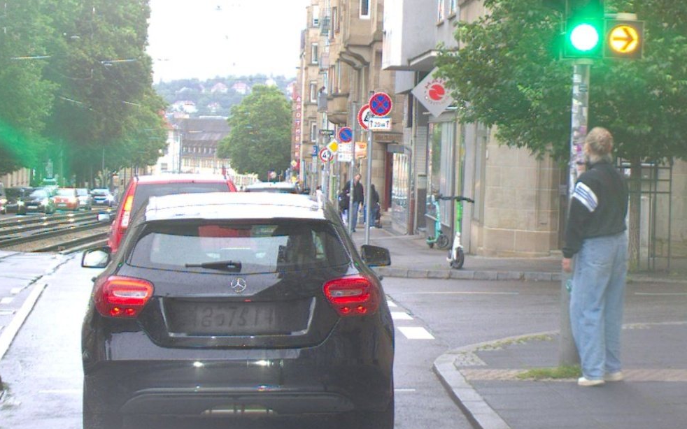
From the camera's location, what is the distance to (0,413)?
15369mm

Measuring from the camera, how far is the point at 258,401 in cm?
1274

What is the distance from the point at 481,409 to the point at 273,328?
3.45 metres

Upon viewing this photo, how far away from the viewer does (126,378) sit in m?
12.8

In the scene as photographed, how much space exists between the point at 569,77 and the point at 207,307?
22.6 meters

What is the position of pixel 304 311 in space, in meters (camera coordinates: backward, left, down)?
(-12.78, 0.21, 0.52)

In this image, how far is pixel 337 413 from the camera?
12823 millimetres

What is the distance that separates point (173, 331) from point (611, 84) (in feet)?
73.7

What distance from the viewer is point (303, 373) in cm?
1282

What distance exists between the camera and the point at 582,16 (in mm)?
38126

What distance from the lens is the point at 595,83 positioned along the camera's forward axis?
34.4 m

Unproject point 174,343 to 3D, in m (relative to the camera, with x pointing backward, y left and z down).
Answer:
(-12.83, 0.90, 0.69)

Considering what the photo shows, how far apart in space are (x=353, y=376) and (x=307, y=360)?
27 cm

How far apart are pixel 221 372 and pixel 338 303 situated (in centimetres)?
74

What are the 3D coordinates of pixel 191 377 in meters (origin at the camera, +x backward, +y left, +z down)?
(-12.82, 0.81, 0.87)

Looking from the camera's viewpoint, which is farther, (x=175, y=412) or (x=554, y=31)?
(x=554, y=31)

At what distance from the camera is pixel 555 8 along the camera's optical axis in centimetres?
3489

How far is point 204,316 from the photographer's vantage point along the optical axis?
1256cm

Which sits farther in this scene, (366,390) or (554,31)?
(554,31)

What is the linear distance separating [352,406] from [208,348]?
2.74 ft

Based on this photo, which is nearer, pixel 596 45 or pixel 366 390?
pixel 366 390
